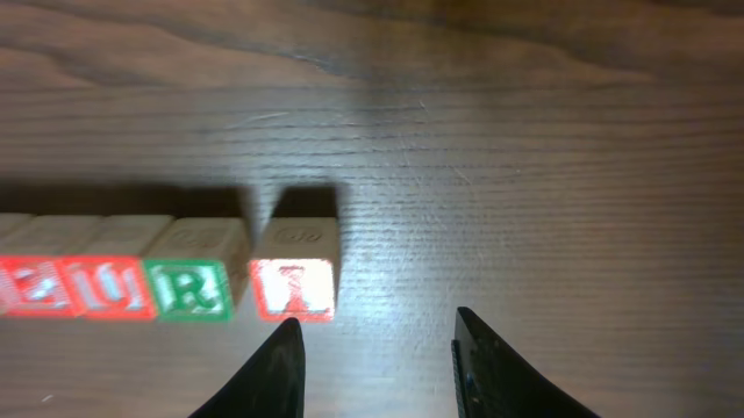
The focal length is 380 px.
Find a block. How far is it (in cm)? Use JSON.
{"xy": [198, 256], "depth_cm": 13.7}
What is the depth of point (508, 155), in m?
0.145
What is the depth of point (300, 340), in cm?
9.2
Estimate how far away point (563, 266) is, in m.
0.169
